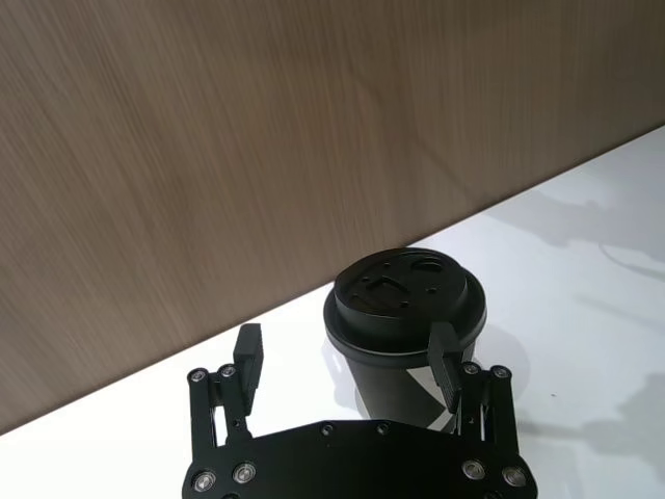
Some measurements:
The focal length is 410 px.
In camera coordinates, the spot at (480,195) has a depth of 484 mm.
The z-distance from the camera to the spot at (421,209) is 451 mm.
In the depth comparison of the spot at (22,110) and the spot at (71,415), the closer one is the spot at (22,110).
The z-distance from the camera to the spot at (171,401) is 331 mm.
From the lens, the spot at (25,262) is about 298 mm away.
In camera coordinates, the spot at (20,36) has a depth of 251 mm.
